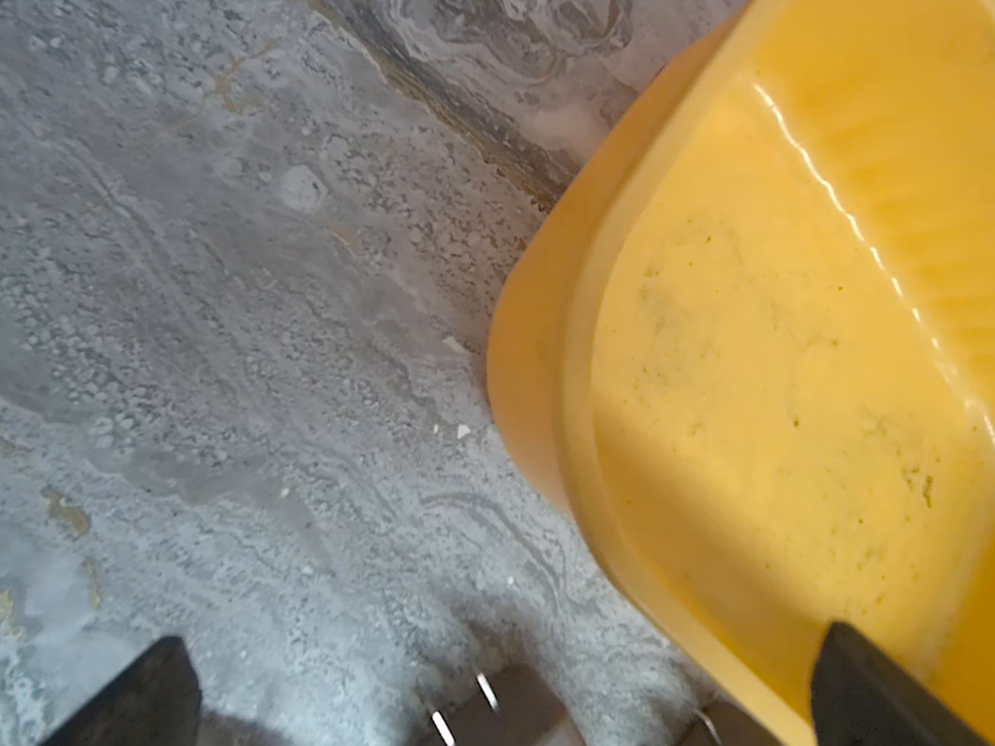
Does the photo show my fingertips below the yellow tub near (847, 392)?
yes
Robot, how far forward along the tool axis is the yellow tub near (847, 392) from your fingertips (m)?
0.120 meters
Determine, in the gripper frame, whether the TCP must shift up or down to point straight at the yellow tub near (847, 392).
down
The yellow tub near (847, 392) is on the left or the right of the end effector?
right
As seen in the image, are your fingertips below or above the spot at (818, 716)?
above
